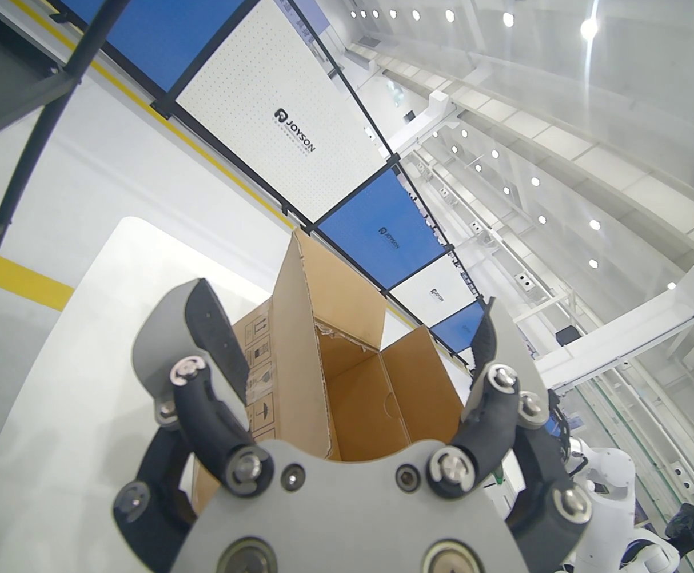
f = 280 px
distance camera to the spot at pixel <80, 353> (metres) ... 0.30
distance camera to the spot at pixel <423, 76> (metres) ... 6.25
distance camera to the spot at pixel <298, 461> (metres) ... 0.06
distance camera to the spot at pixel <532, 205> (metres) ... 6.00
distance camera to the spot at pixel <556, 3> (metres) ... 3.33
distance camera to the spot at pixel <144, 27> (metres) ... 1.66
